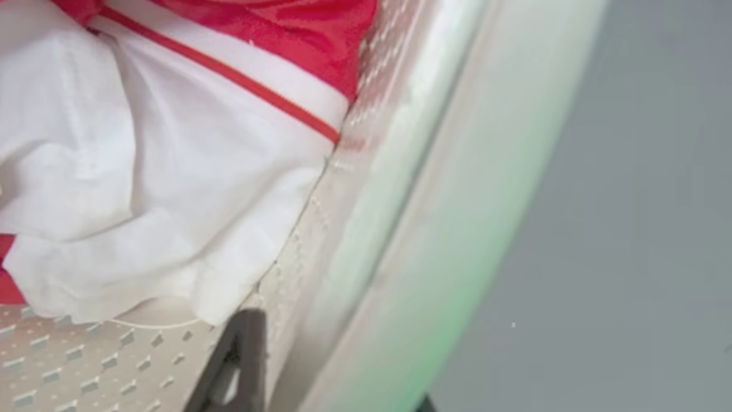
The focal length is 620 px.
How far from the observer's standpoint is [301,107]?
0.653ft

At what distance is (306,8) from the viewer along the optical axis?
0.20m

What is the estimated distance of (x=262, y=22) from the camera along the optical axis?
0.20m

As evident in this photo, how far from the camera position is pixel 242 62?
198 mm

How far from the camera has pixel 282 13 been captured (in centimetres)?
19.6

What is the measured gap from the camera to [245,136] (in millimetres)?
194
